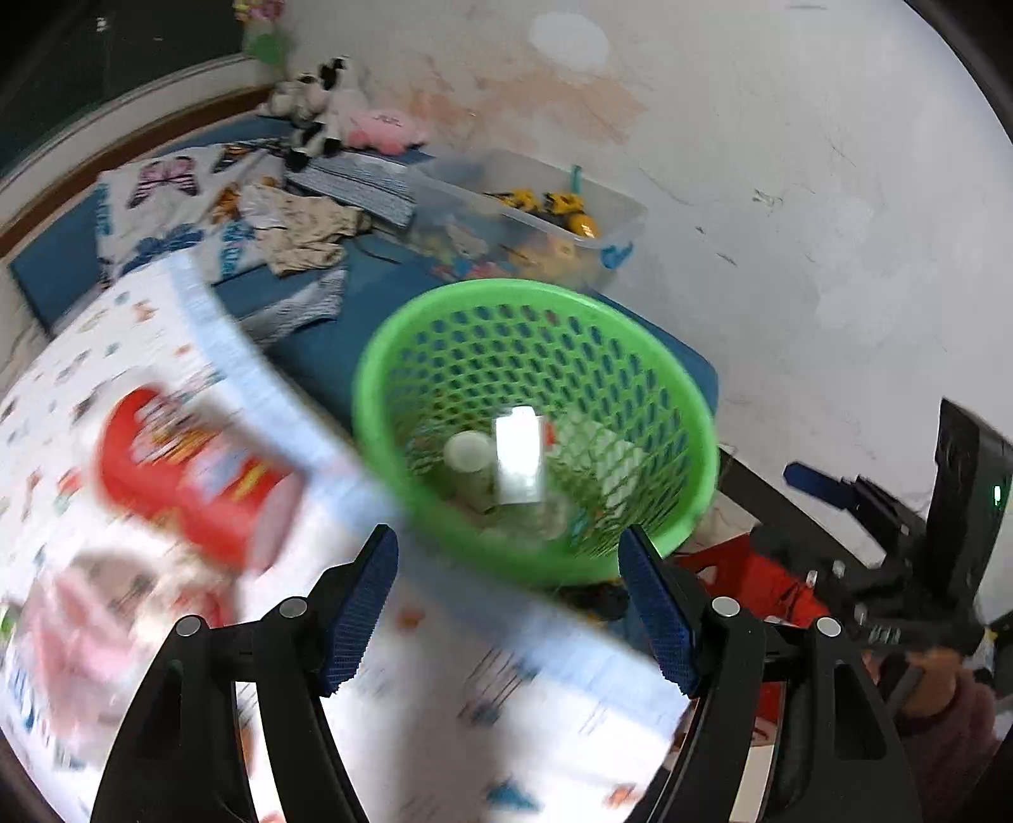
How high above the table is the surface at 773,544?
It's 7.8 centimeters up.
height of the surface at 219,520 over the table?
Its height is 5.4 centimeters.
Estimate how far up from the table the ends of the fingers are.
The drop is 7.9 centimeters.
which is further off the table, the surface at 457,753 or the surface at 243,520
The surface at 243,520 is higher.
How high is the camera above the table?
It's 20.6 centimeters up.
